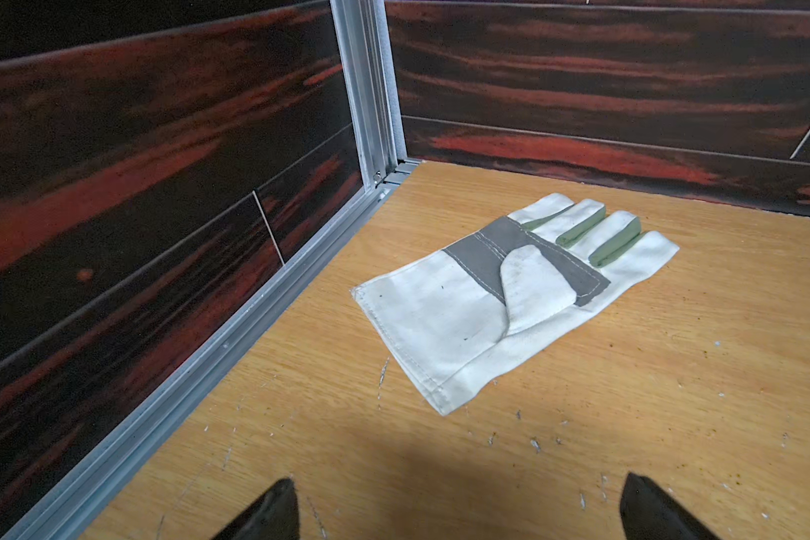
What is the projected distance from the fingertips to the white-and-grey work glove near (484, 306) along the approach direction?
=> 163 mm from the fingertips.
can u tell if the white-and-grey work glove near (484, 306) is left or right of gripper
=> Right.
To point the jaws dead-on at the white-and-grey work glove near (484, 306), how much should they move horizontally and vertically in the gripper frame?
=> It's 24 mm right and 31 mm down in the gripper's frame.
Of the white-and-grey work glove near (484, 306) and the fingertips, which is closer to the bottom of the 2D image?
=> The fingertips are nearer the bottom of the 2D image than the white-and-grey work glove near (484, 306).
